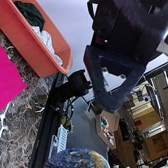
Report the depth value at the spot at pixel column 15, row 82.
It's roughly 0.410 metres from the lens.
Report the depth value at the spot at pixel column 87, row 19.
It's roughly 0.675 metres from the lens.
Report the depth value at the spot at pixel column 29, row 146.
It's roughly 0.347 metres from the lens.
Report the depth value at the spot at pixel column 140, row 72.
It's roughly 0.147 metres from the lens.
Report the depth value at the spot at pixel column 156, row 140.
It's roughly 4.536 metres from the lens.
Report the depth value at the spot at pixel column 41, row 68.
It's roughly 0.516 metres from the lens.
